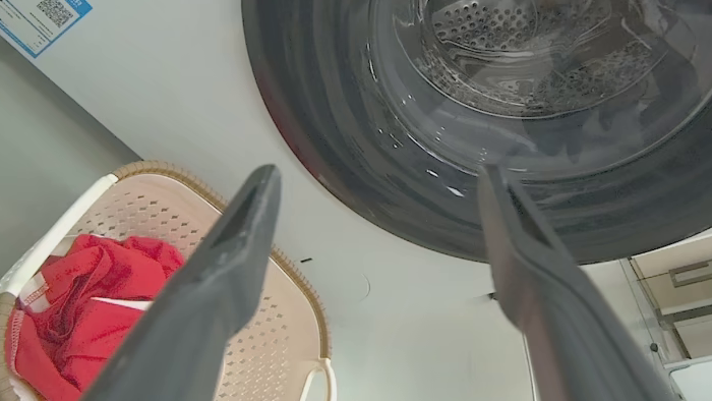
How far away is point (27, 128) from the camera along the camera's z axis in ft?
1.702

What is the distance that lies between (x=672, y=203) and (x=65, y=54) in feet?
2.027

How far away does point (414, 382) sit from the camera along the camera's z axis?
95.5 cm

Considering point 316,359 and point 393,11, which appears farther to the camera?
point 316,359

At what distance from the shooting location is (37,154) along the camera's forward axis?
519mm

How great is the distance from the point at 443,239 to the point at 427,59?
19.6 centimetres

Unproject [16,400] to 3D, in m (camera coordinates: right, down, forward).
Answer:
(-0.232, 0.137, 0.348)

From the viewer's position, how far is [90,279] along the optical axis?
0.437 metres

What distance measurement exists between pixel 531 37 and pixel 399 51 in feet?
0.400

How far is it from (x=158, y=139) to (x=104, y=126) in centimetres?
8.8

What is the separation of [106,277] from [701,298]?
5.032m

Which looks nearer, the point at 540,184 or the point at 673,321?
the point at 540,184

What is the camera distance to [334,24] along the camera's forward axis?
1.317ft

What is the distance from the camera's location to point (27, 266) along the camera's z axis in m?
0.349

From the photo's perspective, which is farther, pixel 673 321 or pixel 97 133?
pixel 673 321

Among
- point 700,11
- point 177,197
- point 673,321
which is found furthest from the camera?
point 673,321

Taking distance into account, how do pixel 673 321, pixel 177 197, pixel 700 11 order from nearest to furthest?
pixel 700 11
pixel 177 197
pixel 673 321

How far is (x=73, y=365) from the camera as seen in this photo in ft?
1.265

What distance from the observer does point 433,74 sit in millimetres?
459

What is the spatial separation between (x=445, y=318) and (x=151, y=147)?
79.9 cm

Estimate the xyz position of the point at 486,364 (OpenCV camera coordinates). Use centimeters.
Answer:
(32.9, 40.9, 124.8)

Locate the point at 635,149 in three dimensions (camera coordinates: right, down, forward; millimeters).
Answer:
(266, -49, 454)

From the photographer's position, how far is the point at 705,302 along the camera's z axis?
419.7 cm
